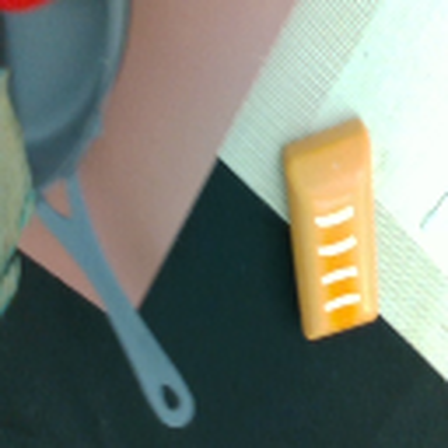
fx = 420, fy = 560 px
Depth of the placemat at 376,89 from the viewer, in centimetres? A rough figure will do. 25 cm
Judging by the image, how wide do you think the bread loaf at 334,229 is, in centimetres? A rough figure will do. 5 cm
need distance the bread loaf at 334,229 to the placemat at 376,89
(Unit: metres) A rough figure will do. 0.07 m
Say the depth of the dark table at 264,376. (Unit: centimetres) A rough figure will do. 31 cm
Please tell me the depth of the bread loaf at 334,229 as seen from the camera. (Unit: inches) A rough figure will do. 10 in
